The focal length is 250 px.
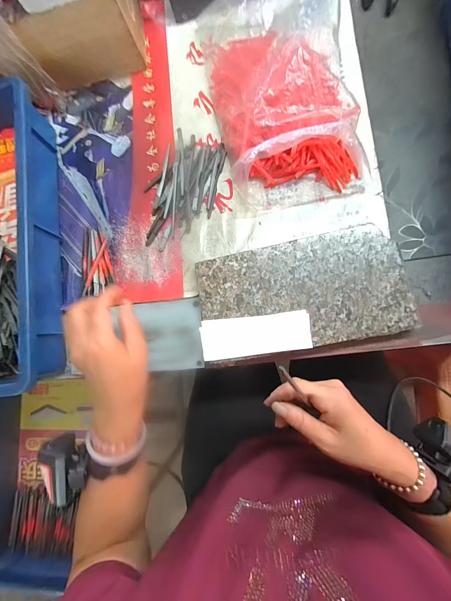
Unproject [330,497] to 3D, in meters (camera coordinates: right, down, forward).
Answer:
(0.124, 0.233, 0.289)

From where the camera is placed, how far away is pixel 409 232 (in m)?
0.31

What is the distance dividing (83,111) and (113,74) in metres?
0.08

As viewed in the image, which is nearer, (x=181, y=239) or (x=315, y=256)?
(x=315, y=256)

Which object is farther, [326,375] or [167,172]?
[326,375]

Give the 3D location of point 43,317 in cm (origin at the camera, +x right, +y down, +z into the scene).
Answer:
(-24.0, 2.2, 32.4)

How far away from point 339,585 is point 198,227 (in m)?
0.41

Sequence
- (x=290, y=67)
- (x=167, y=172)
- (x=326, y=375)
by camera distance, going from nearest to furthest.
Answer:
(x=290, y=67), (x=167, y=172), (x=326, y=375)

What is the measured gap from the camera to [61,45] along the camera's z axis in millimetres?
364

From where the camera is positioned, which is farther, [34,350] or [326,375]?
[326,375]

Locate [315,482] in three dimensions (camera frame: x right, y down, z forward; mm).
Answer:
(116, 236, 316)

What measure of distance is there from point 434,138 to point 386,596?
0.49 metres

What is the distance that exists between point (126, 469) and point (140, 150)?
0.45 m

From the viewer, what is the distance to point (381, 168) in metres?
0.32

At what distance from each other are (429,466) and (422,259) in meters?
0.23

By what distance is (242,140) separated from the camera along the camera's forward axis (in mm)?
322

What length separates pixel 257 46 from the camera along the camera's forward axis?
0.33m

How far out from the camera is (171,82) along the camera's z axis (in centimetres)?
39.0

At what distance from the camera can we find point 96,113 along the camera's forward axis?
0.40 m

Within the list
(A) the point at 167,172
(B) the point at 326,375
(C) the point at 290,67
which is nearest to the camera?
(C) the point at 290,67

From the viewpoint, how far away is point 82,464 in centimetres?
26.7

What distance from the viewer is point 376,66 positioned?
1.110ft

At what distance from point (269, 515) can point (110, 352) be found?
262 millimetres
